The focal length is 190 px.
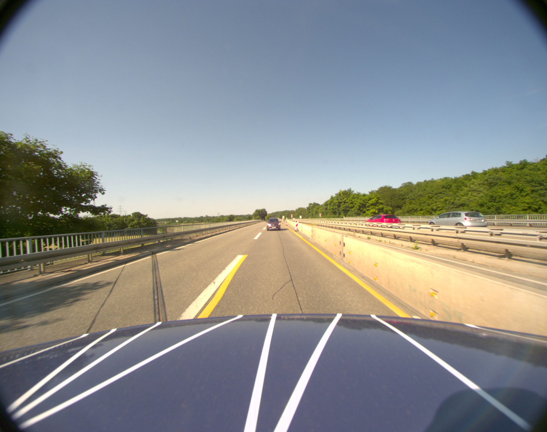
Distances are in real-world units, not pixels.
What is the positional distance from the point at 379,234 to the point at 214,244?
410 inches

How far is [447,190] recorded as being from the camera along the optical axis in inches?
1826

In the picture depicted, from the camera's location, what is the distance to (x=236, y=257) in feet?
26.5

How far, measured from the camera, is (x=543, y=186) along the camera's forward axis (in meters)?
31.9

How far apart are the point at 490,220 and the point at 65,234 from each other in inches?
966

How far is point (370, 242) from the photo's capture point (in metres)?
12.1

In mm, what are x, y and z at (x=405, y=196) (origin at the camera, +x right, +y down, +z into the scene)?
(42816, -6957, 62745)

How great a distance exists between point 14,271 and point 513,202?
50596 mm

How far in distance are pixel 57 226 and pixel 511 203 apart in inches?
2039

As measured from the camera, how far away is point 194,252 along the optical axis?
374 inches

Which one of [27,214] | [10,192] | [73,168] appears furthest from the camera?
[73,168]

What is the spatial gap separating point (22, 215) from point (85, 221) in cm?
357

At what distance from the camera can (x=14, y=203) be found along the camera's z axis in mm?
7393

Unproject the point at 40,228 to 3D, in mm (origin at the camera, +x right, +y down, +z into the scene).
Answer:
(-10650, 470, 8733)

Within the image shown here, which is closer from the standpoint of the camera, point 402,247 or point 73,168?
point 402,247

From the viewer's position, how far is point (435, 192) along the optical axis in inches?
1982

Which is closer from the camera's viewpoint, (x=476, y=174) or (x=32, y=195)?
(x=32, y=195)

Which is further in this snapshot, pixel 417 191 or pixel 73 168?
pixel 417 191

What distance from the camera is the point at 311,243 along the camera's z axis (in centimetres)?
1187

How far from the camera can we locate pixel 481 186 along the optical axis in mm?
36845

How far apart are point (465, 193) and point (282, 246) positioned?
1915 inches

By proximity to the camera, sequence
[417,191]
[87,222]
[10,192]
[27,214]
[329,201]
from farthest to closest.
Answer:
[329,201] > [417,191] > [87,222] > [27,214] > [10,192]

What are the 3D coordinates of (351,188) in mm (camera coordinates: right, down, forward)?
(26711, -10225, 66994)
